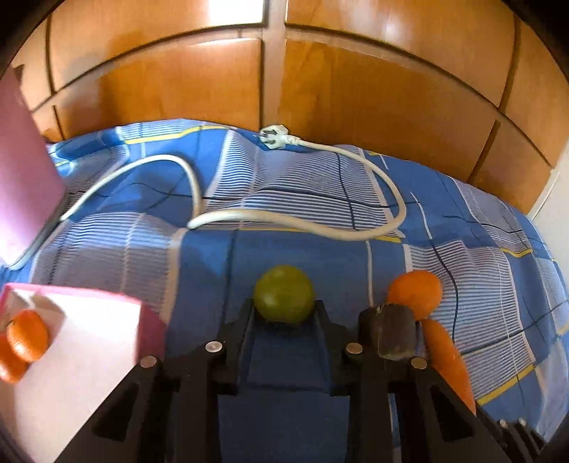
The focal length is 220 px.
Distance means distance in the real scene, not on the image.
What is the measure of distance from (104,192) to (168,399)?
0.236 meters

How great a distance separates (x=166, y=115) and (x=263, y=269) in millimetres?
262

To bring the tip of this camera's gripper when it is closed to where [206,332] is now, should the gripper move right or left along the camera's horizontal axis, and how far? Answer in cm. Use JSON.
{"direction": "left", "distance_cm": 4.4}

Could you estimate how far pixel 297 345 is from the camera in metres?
0.116

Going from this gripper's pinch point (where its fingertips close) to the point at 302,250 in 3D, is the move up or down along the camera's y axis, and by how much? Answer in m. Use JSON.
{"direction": "up", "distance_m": 0.033}

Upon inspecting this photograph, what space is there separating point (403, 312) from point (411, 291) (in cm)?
2.5

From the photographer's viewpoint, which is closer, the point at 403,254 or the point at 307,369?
the point at 307,369

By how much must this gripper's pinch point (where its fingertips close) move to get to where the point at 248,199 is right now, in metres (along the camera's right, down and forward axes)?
(-0.028, -0.074, 0.043)

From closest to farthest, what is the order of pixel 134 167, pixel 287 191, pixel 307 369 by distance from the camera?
pixel 307 369 < pixel 287 191 < pixel 134 167

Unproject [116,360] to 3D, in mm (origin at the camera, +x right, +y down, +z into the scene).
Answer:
(-74, 50, 66)

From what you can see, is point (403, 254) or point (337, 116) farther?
point (337, 116)

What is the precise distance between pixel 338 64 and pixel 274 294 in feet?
0.872

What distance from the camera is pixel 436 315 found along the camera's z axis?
0.130 meters

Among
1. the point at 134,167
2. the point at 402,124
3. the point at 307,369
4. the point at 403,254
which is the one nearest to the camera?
the point at 307,369

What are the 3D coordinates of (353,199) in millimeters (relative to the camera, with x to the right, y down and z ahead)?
(65, -45, 190)

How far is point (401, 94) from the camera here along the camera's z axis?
0.674 ft

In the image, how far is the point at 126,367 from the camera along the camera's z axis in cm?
6.6

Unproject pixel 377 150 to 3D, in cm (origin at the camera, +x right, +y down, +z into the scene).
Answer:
(13.8, -14.4, 27.7)

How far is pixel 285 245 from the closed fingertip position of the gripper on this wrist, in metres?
0.039

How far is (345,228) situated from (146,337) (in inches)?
5.98

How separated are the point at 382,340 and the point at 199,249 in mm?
118

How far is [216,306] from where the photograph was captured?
0.124m

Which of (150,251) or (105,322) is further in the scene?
(150,251)

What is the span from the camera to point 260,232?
0.482 ft

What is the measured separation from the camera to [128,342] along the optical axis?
0.073 meters

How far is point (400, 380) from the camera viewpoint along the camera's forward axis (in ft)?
0.196

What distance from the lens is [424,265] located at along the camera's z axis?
0.511ft
